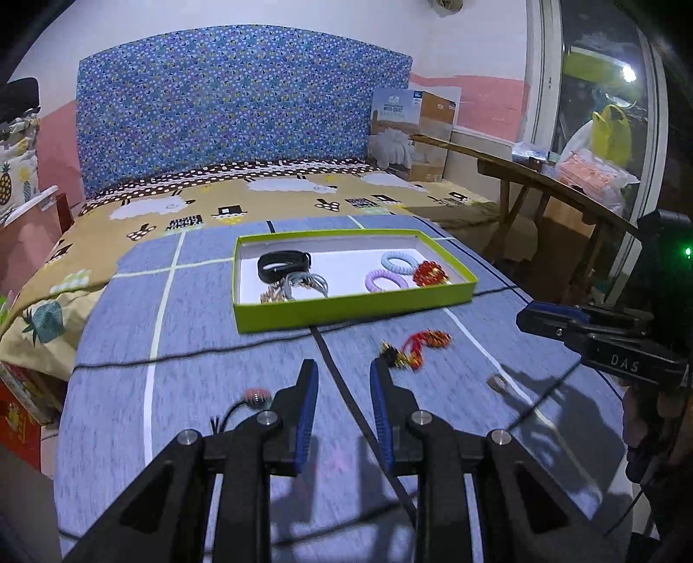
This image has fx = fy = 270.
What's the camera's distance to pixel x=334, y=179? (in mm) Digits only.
1122
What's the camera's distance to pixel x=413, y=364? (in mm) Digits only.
222
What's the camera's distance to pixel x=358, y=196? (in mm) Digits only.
904
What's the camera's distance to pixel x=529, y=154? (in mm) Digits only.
664
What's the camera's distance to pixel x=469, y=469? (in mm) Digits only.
64
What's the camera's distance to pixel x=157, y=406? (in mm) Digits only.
156
